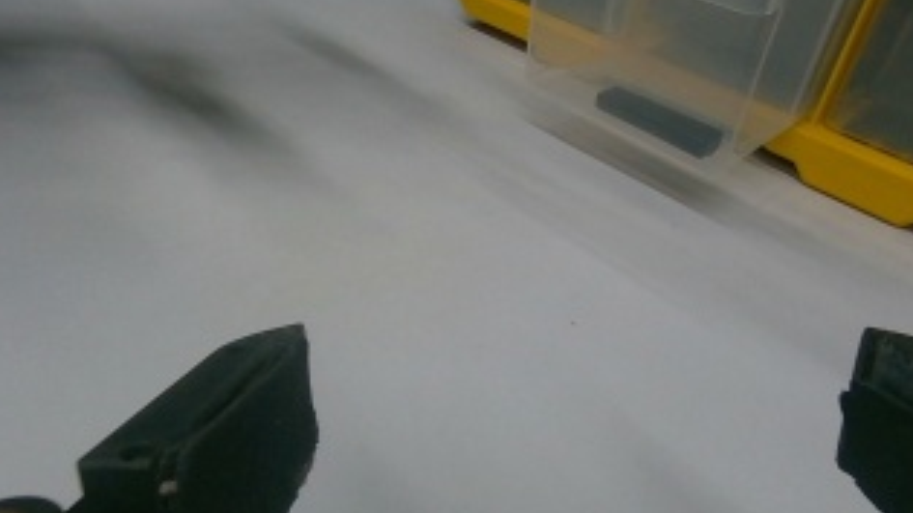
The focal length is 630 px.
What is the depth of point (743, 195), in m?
0.305
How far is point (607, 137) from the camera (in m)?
0.336
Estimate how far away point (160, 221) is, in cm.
24.8
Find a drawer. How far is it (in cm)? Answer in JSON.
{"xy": [682, 53], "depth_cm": 25.3}
